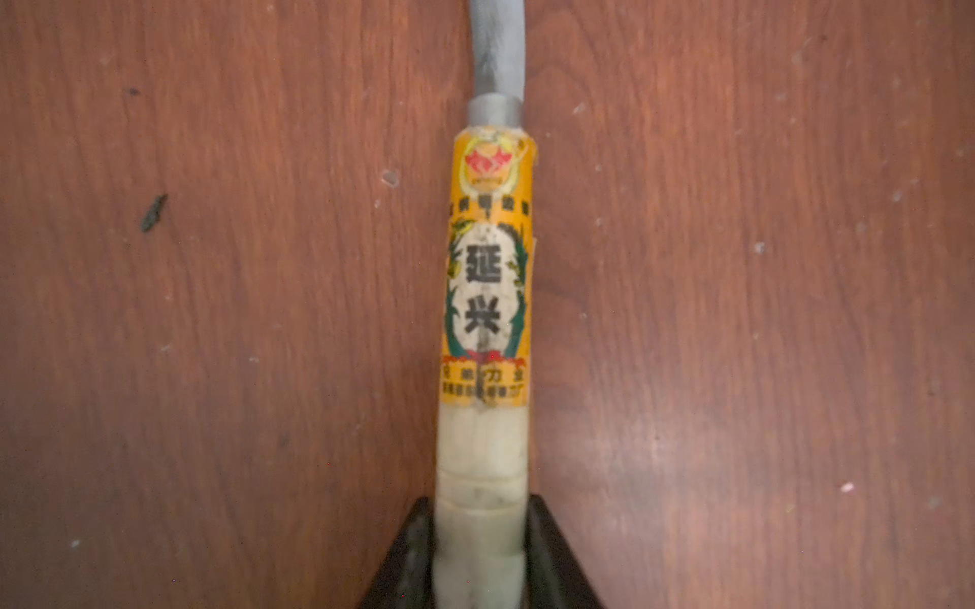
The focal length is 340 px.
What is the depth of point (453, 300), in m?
0.083
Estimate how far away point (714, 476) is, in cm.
10.4
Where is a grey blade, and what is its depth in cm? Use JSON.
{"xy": [499, 60], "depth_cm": 9.1}
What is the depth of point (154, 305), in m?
0.099
